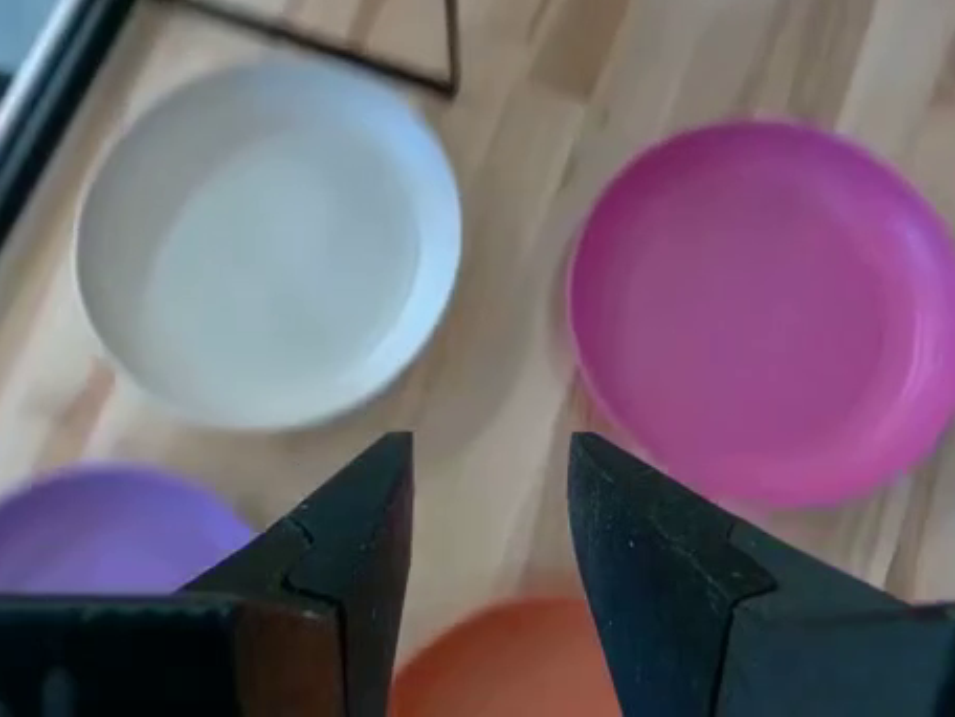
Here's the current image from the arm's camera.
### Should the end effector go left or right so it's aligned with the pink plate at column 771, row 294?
right

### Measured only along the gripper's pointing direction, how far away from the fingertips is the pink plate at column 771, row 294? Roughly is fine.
25 centimetres

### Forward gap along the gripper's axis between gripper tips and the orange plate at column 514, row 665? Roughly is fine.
15 centimetres

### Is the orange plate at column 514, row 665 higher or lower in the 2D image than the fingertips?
lower

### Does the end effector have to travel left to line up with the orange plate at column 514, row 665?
no

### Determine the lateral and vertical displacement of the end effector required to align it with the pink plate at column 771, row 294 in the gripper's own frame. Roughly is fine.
right: 16 centimetres, then down: 4 centimetres

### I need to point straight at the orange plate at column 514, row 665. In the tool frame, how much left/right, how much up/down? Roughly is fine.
right: 3 centimetres, then down: 20 centimetres

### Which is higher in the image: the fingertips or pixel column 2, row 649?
the fingertips

